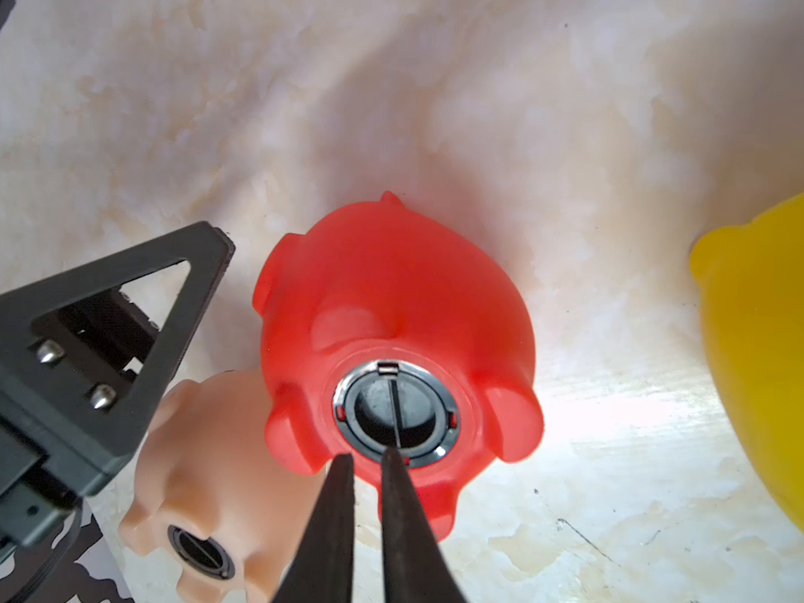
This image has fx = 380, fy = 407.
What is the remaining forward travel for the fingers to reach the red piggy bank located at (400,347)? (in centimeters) I'd say 3.0 cm.
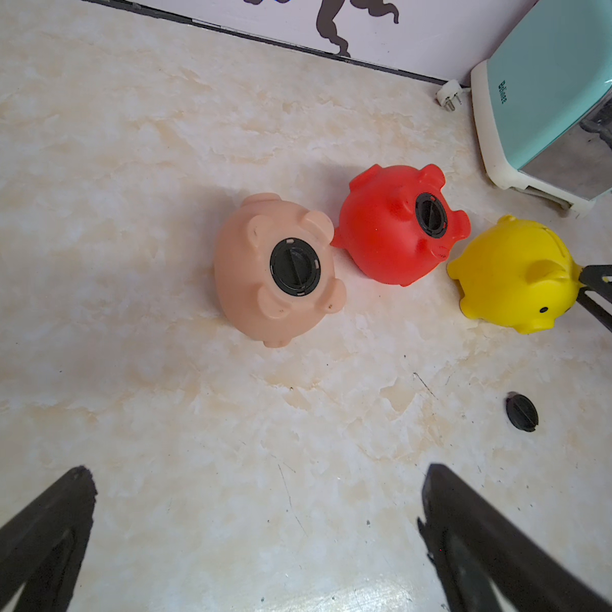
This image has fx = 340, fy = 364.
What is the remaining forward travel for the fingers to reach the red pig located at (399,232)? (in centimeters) I'd say 24.6 cm.
